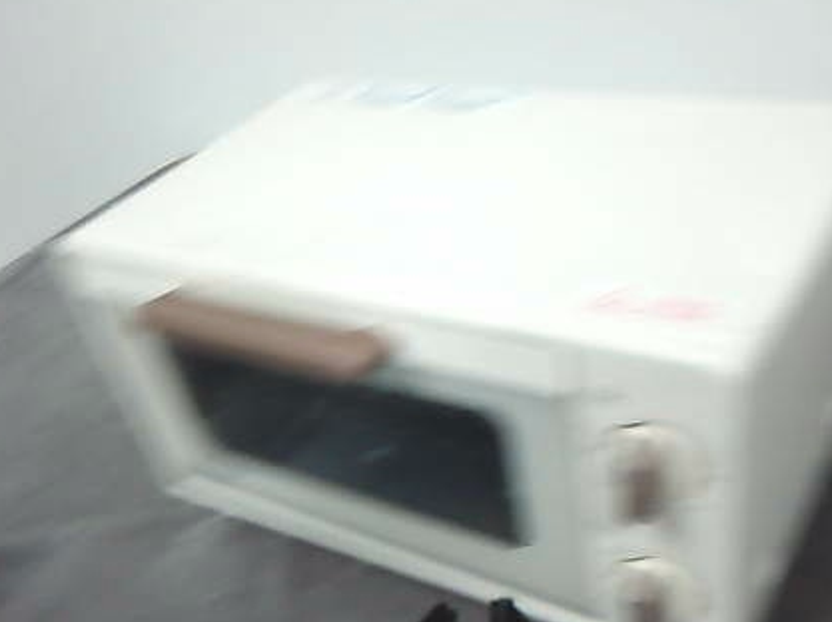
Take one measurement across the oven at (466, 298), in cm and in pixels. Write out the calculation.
Actual span: about 27.3 cm
Edge pixels: (374, 565), (536, 96)
Span in the image = sqrt((536 - 374)^2 + (565 - 96)^2) = 496 px
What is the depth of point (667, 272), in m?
0.341
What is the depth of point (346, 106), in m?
0.533
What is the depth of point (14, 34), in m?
1.092
